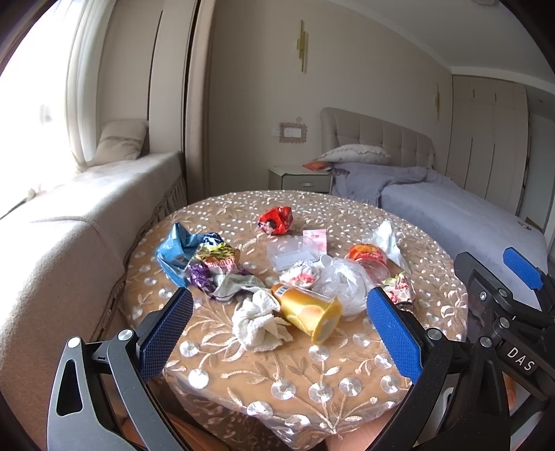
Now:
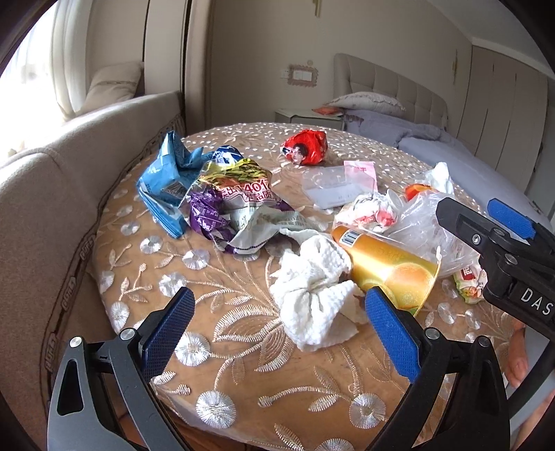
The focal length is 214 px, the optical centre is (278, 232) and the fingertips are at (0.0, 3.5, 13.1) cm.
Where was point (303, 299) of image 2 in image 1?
[244, 322]
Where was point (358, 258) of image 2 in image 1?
[285, 302]
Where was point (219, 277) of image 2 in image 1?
[207, 313]
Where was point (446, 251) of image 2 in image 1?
[349, 296]
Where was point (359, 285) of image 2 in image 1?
[285, 318]
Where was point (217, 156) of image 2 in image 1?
[206, 241]
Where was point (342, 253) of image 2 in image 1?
[274, 300]
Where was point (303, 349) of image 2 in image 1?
[248, 351]
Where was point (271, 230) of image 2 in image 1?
[236, 287]
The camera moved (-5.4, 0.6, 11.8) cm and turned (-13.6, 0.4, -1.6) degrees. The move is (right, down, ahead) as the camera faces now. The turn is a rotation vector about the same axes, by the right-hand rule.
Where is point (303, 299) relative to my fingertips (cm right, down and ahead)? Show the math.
Match in image 1: (244, 322)
Lens distortion: too large to triangulate
Depth by eye ~ 11.0 cm
Right of the camera ~ 1.3 cm
Down from the camera ~ 3.6 cm
From the fingertips = (right, down, depth) - fingertips = (1.3, 3.6, 11.0) - (0.0, 3.5, 13.1) = (1.3, 0.1, -2.1) cm
Between the fingers? yes
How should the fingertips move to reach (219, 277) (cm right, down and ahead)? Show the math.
Match in image 1: (207, 313)
Lens distortion: too large to triangulate
Depth by eye ~ 16.0 cm
Right of the camera ~ -4.6 cm
Down from the camera ~ 3.5 cm
From the fingertips = (right, down, depth) - fingertips = (-4.6, 3.5, 16.0) - (0.0, 3.5, 13.1) = (-4.6, 0.0, 2.9) cm
Between the fingers? no
